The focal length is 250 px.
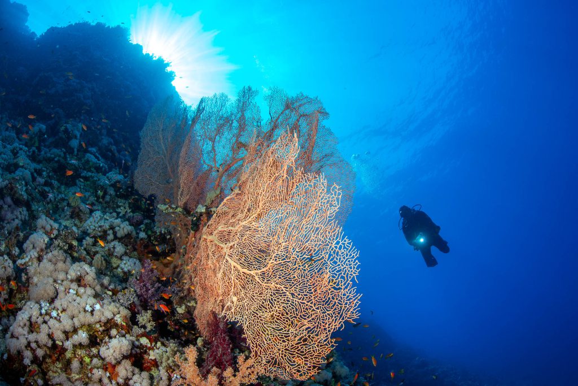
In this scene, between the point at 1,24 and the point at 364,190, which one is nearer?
the point at 1,24

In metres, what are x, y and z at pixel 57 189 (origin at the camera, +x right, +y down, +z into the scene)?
(-5.38, -0.08, 5.79)

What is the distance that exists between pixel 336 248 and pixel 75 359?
369 cm

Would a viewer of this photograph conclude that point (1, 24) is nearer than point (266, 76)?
Yes

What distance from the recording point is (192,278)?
15.3ft

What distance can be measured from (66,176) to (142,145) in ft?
6.58

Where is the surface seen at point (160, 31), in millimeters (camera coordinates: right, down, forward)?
(-12148, -15151, 23516)

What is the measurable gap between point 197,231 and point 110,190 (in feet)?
11.8

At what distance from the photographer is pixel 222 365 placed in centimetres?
387

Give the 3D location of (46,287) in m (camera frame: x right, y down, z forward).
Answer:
(-3.36, 1.30, 3.45)

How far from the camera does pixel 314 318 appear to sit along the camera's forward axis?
152 inches

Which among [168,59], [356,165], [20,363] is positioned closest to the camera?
[20,363]

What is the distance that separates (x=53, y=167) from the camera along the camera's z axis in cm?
648

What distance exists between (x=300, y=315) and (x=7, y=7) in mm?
27361

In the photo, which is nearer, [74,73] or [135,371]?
[135,371]

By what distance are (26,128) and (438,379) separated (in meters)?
24.3

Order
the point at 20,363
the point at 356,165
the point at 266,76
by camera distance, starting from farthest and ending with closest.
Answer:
the point at 356,165 → the point at 266,76 → the point at 20,363

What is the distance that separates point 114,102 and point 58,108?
2.41 metres

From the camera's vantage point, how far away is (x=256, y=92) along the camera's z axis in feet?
24.5

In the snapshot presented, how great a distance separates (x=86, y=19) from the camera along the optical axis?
28.6 meters

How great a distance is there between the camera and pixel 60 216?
5.18 m

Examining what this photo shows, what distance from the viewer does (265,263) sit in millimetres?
3656

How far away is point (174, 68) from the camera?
24.6 m
